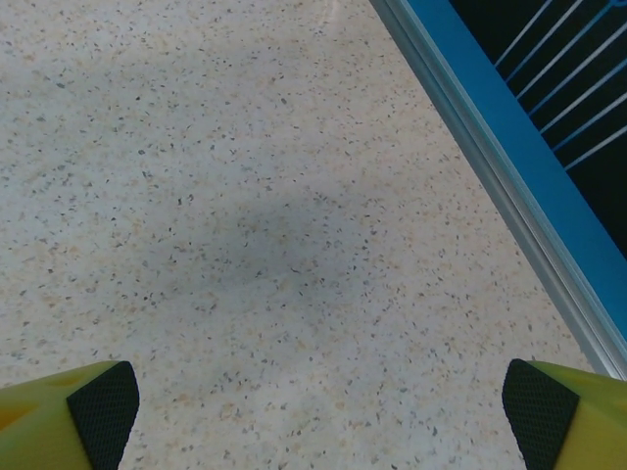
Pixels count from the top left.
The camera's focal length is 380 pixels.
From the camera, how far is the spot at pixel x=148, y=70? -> approximately 249 mm
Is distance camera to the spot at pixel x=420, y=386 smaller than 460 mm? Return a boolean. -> true
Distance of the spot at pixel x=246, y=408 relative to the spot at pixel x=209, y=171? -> approximately 135 mm
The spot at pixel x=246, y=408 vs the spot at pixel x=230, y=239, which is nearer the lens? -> the spot at pixel x=246, y=408
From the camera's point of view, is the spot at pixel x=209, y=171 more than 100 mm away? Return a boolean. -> true
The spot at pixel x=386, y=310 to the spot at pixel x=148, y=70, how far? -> approximately 215 mm
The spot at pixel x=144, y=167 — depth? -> approximately 222 mm
